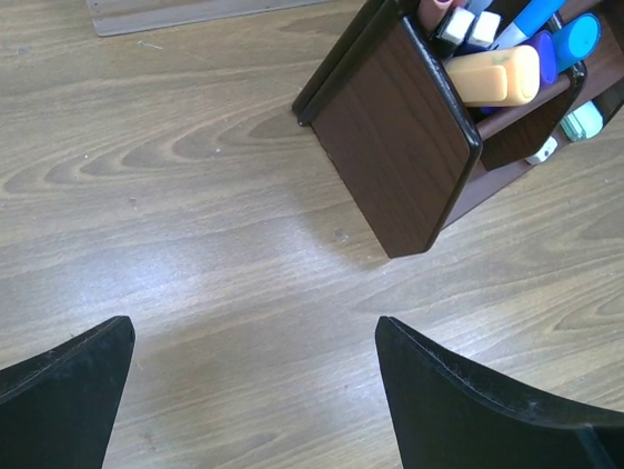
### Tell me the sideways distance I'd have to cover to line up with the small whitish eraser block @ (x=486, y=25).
Right: 10.0 centimeters

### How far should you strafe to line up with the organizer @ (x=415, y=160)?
Right: 8.6 centimeters

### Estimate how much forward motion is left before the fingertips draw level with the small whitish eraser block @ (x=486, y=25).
12.1 centimeters

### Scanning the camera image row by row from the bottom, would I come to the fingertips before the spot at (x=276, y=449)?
No

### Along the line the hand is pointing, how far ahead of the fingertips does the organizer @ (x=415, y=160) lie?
12.0 centimeters

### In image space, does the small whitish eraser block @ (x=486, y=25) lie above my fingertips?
Yes

